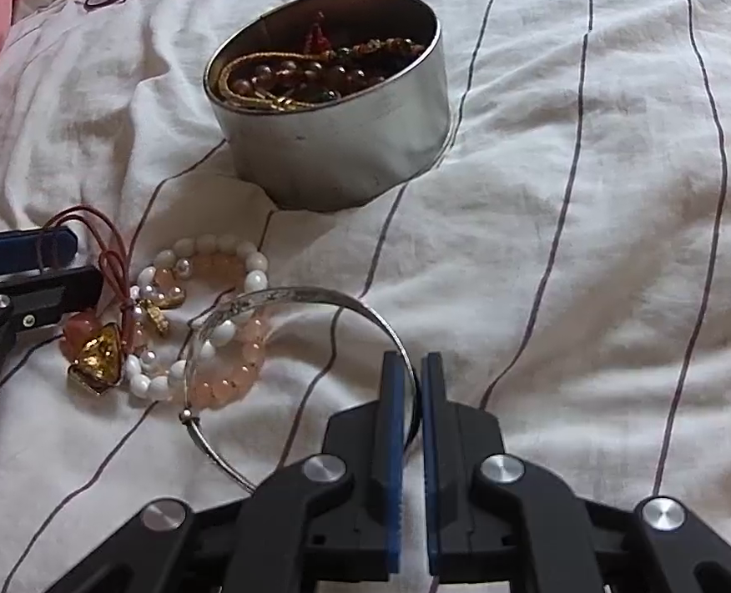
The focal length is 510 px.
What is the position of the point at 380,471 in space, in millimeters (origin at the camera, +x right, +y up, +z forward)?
(2, -30, 85)

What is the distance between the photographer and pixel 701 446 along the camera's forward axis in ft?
0.380

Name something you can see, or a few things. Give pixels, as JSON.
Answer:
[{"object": "silver bangle", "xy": [310, 308]}]

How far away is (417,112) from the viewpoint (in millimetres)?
176

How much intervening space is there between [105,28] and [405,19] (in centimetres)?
25.7

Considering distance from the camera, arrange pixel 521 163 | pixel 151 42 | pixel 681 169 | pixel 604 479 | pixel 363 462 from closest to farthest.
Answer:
pixel 363 462 → pixel 604 479 → pixel 681 169 → pixel 521 163 → pixel 151 42

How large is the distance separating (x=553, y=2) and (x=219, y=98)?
18.1cm

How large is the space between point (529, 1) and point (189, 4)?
0.747 ft

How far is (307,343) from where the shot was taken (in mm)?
163

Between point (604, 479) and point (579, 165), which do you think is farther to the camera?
point (579, 165)

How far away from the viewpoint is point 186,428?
0.158 meters

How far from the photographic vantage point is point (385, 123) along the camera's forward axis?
172 millimetres

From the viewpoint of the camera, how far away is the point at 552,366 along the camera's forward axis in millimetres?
141

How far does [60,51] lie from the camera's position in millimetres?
305

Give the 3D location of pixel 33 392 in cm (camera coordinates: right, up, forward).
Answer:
(-12.5, -3.9, 16.1)

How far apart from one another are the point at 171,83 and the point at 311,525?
0.231m

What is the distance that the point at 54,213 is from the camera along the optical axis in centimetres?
21.9

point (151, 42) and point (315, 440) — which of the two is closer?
point (315, 440)
